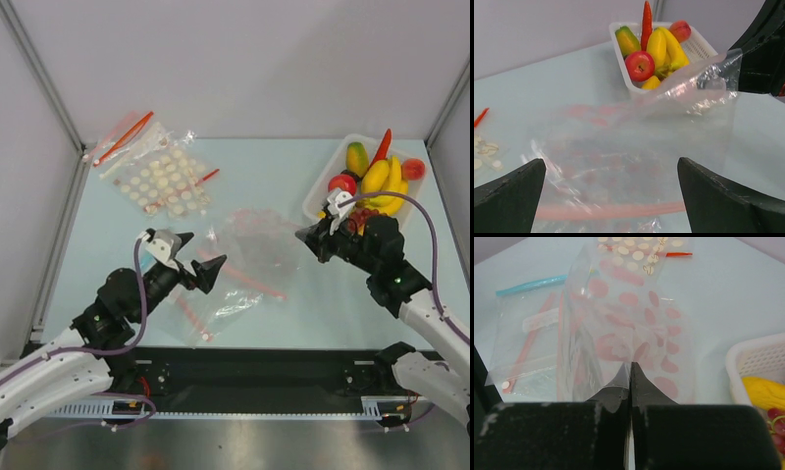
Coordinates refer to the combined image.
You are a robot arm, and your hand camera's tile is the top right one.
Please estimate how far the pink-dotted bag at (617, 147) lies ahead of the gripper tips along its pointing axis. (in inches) around 7.8 inches
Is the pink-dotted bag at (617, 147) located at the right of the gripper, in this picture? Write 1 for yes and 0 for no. 1
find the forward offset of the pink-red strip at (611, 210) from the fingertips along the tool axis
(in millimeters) around 64 millimeters
